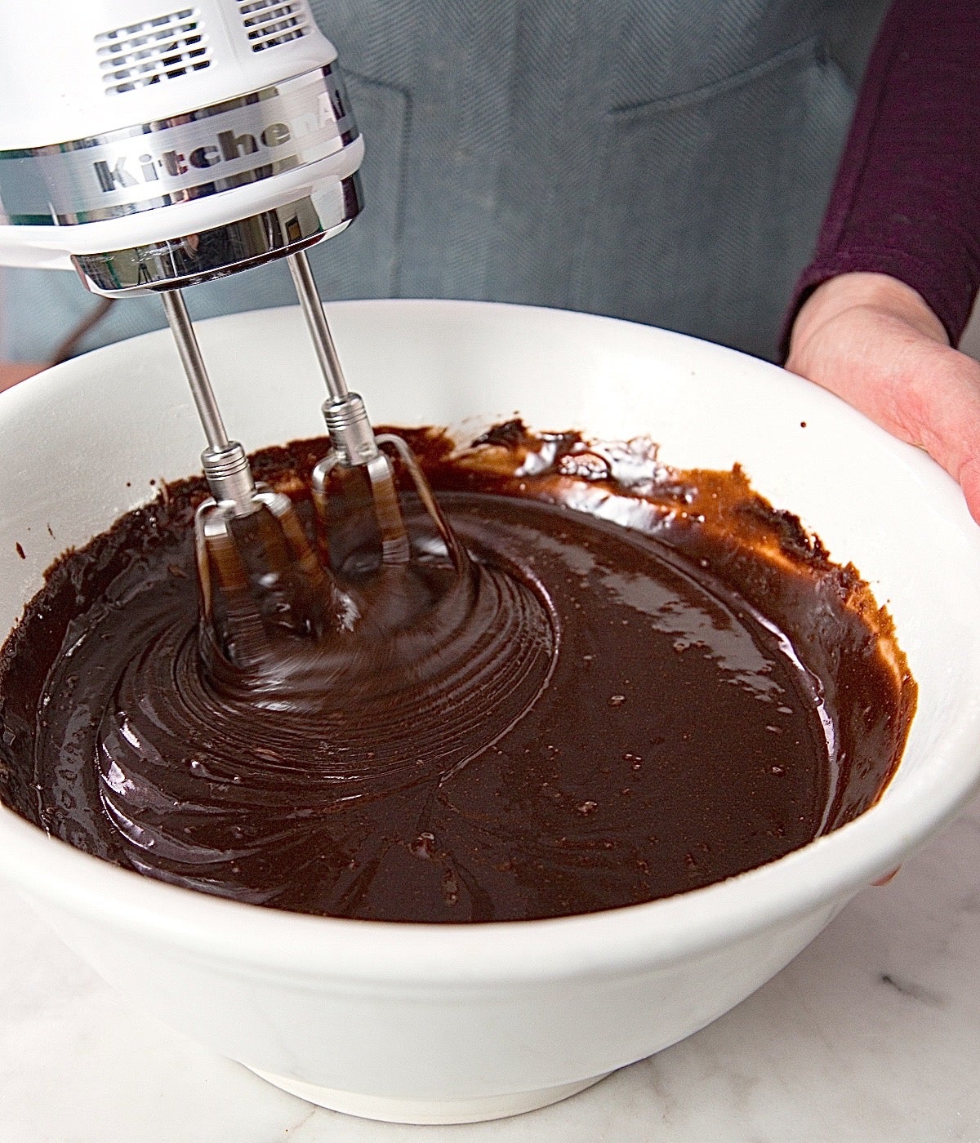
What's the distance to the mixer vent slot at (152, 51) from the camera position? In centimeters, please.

48.8 cm from the camera.

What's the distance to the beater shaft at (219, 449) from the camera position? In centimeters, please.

60.9 cm from the camera.

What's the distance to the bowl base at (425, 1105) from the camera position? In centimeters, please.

51.4 cm from the camera.

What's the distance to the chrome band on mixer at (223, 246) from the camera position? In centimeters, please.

52.3 cm from the camera.

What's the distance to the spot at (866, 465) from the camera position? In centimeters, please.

64.1 cm from the camera.

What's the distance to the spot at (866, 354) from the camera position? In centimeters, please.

67.4 cm from the camera.

